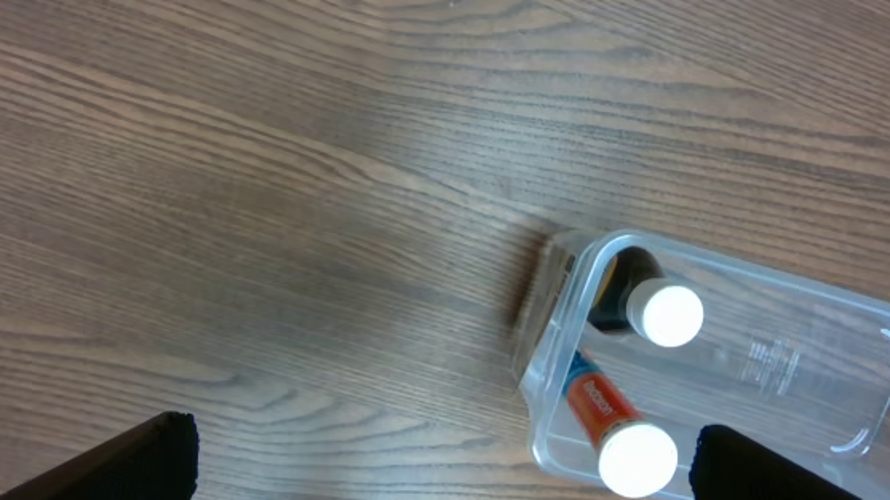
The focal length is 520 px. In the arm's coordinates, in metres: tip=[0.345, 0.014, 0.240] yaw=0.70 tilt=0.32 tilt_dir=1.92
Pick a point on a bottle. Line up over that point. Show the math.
Bottle: pixel (644, 304)
Where the gripper would land: (398, 253)
Offset right in the image ~ 0.111 m
Offset up in the image ~ -0.009 m
Image right, in the arm's axes = (cos(yaw), sin(yaw)) = (cos(0.70), sin(0.70)) = (0.765, 0.644)
Image up, in the arm's axes = (-sin(yaw), cos(yaw)) = (-0.644, 0.765)
Move = offset right * image right + offset up * image up = 0.111 * (0.765, 0.644) + (-0.009) * (-0.644, 0.765) = (0.091, 0.065) m
New position = tip + move = (0.345, 0.014) + (0.091, 0.065) = (0.436, 0.079) m
Length of the move = sqrt(0.091**2 + 0.065**2) = 0.112 m
Already lined up (within 0.02 m)? 0.112 >= 0.02, so no
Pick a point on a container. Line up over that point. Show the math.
Container: pixel (812, 368)
Where the gripper would land: (398, 253)
Offset right in the image ~ 0.309 m
Offset up in the image ~ -0.088 m
Image right, in the arm's axes = (cos(yaw), sin(yaw)) = (cos(0.70), sin(0.70)) = (0.765, 0.644)
Image up, in the arm's axes = (-sin(yaw), cos(yaw)) = (-0.644, 0.765)
Move = offset right * image right + offset up * image up = 0.309 * (0.765, 0.644) + (-0.088) * (-0.644, 0.765) = (0.293, 0.132) m
New position = tip + move = (0.345, 0.014) + (0.293, 0.132) = (0.638, 0.146) m
Length of the move = sqrt(0.293**2 + 0.132**2) = 0.321 m
Already lined up (within 0.02 m)? 0.321 >= 0.02, so no
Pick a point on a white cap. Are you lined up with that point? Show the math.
White cap: pixel (638, 457)
Where the gripper would land: (398, 253)
Offset right in the image ~ 0.099 m
Offset up in the image ~ -0.070 m
Image right, in the arm's axes = (cos(yaw), sin(yaw)) = (cos(0.70), sin(0.70)) = (0.765, 0.644)
Image up, in the arm's axes = (-sin(yaw), cos(yaw)) = (-0.644, 0.765)
Move = offset right * image right + offset up * image up = 0.099 * (0.765, 0.644) + (-0.070) * (-0.644, 0.765) = (0.121, 0.010) m
New position = tip + move = (0.345, 0.014) + (0.121, 0.010) = (0.466, 0.024) m
Length of the move = sqrt(0.121**2 + 0.010**2) = 0.121 m
Lined up (within 0.02 m)? 0.121 >= 0.02, so no
